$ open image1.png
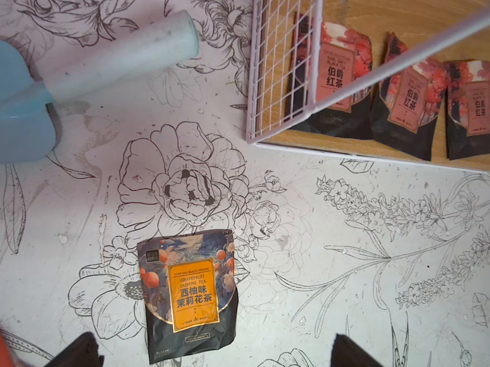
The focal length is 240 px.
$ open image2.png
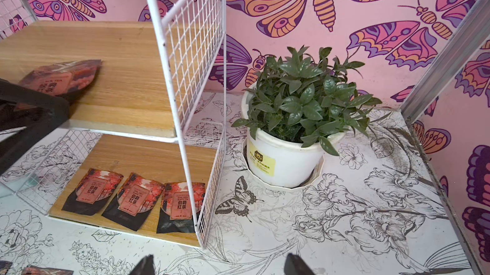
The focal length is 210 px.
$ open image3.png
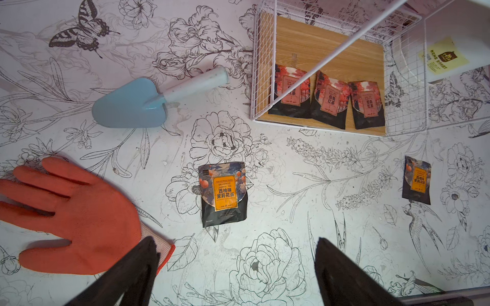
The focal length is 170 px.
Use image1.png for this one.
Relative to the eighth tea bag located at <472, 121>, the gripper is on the left.
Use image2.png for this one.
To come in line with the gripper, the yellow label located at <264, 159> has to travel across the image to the left.
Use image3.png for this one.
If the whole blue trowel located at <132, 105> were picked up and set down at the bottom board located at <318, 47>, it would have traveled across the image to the right.
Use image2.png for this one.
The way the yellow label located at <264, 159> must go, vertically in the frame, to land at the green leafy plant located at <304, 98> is up.
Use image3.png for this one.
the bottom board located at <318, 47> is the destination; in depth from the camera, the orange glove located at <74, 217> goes farther
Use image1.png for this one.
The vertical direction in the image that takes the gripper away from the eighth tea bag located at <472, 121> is down.
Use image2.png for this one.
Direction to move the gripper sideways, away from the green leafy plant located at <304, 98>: left.
